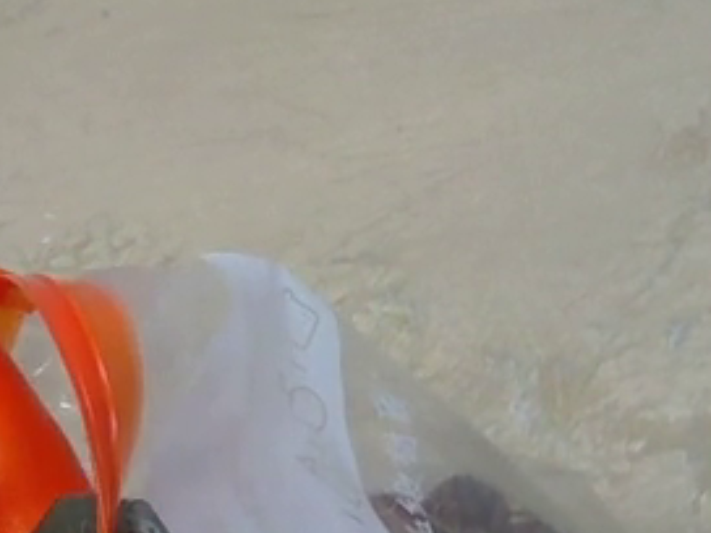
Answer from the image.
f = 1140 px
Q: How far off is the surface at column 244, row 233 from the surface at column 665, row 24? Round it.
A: about 7 in
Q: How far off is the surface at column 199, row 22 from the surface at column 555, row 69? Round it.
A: about 7 in
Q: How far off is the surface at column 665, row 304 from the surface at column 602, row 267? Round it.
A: about 1 in
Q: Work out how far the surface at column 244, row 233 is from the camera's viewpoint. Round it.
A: about 18 in
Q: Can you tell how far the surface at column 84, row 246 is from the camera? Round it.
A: about 19 in
